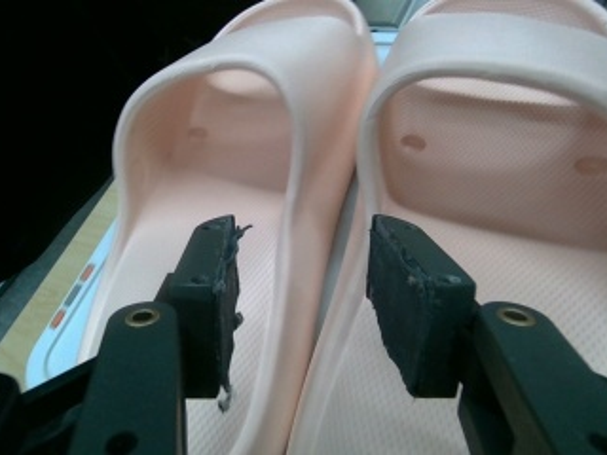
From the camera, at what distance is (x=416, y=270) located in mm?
80

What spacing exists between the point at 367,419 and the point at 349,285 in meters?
0.046

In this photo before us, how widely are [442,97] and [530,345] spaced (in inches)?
5.01

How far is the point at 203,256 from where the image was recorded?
0.268 ft

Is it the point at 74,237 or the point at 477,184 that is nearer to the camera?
the point at 477,184

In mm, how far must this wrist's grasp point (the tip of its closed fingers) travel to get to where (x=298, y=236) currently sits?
47

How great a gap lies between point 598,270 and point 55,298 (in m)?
0.459

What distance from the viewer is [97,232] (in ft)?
1.502

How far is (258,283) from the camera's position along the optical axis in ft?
0.529

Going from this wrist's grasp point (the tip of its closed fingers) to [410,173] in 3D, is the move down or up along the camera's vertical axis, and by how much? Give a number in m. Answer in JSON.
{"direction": "up", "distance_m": 0.029}

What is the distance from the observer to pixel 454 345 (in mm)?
77

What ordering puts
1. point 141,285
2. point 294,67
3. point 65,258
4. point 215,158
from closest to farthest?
point 294,67
point 141,285
point 215,158
point 65,258

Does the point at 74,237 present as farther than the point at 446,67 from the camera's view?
Yes

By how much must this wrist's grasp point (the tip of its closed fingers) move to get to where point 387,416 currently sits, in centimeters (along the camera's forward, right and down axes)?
(2.1, 2.7, 5.4)

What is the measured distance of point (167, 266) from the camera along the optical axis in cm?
18.3

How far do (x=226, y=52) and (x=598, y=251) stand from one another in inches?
5.89

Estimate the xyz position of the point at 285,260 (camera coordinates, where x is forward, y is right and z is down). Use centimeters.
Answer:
(15.4, -0.7, 1.2)

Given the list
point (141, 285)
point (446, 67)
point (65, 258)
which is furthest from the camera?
point (65, 258)

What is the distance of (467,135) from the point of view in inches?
6.60

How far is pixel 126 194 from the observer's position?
0.185m

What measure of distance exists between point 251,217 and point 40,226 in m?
1.244

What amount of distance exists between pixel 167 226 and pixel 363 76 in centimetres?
11.8

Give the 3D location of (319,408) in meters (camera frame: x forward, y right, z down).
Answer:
(0.143, 0.005, 0.063)

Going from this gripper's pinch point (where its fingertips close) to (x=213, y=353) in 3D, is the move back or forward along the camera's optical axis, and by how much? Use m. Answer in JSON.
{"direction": "back", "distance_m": 0.038}

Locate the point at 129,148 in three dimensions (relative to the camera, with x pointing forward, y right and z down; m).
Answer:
(0.173, -0.075, -0.034)

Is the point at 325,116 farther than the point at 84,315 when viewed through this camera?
No

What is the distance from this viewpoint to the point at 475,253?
15.9 cm
